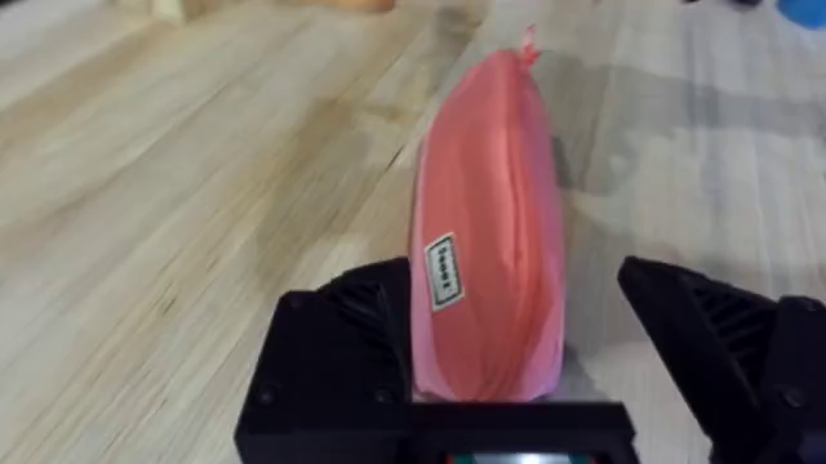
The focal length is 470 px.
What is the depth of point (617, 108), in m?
0.43
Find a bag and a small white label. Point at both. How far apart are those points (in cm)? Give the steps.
Bag: at (485, 233), depth: about 22.2 cm
Small white label: at (440, 251), depth: about 23.4 cm
Gap in the image plane: about 2.2 cm
Depth gap = 23.4 - 22.2 = 1.2 cm
Straight-line distance = sqrt(gap in the image plane^2 + depth gap^2) = sqrt(2.2^2 + 1.2^2) = 2.5 cm
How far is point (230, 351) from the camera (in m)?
0.23
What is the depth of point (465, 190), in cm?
23.3
